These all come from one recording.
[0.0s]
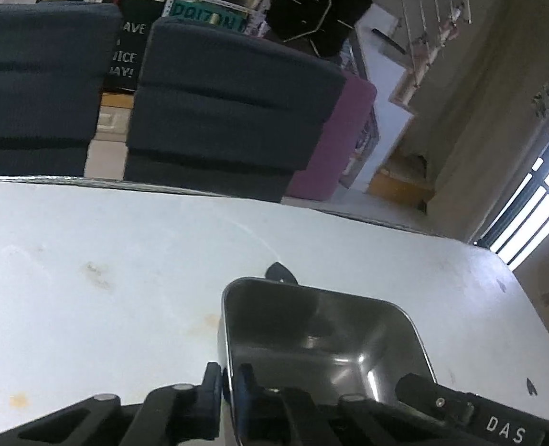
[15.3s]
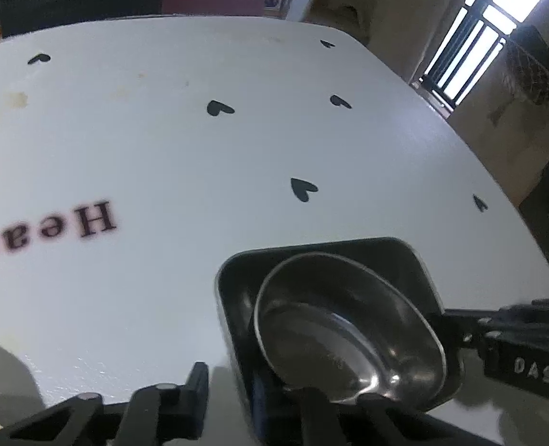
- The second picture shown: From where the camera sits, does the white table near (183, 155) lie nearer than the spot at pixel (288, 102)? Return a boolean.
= true
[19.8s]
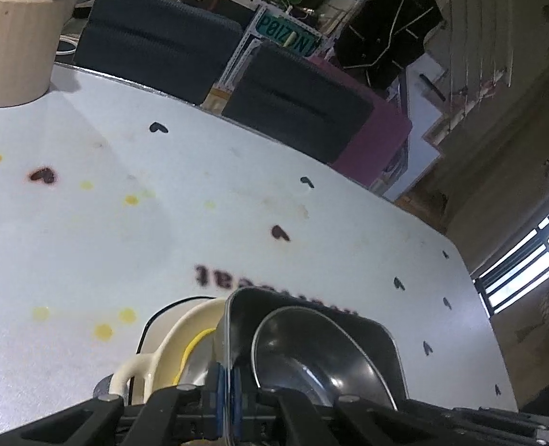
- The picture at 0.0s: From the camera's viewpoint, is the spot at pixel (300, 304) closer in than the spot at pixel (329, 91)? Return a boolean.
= true
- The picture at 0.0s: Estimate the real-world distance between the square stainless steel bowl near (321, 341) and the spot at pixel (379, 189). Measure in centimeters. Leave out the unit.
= 246.4
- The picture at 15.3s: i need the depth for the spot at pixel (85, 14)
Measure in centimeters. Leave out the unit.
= 63.7
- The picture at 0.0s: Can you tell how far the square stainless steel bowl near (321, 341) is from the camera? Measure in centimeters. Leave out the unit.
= 22.2
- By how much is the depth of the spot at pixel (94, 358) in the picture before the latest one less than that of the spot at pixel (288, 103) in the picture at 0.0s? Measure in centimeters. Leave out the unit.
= 50.4
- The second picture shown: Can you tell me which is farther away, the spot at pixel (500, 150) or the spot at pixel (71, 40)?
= spot at pixel (500, 150)
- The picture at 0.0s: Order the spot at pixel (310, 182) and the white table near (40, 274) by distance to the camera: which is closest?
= white table near (40, 274)
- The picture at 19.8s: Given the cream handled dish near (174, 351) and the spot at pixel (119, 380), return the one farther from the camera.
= cream handled dish near (174, 351)
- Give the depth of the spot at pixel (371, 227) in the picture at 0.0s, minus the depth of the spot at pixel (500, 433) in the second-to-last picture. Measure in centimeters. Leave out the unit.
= 19.1
